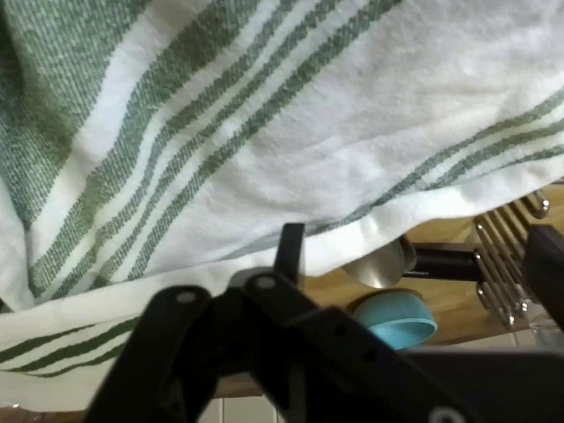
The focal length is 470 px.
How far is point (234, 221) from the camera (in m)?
0.22
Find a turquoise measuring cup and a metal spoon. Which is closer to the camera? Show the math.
Turquoise measuring cup: at (393, 317), depth ≈ 35.5 cm
Metal spoon: at (378, 268), depth ≈ 27.4 cm
Comparison: 27.4 < 35.5
Answer: metal spoon
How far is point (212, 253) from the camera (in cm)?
21.9
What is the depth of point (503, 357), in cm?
9.4
